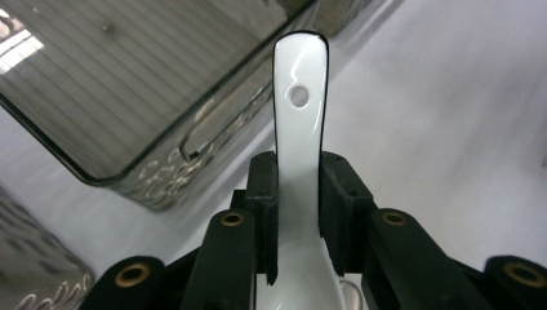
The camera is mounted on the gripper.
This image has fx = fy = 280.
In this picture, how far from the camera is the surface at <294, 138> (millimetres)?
Depth: 81mm.
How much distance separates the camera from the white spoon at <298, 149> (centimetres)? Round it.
That's 8cm.
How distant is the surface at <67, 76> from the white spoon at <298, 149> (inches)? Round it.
8in
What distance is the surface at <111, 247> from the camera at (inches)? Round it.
6in, roughly.
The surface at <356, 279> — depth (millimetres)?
Approximately 171mm.
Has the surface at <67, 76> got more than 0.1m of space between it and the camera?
yep
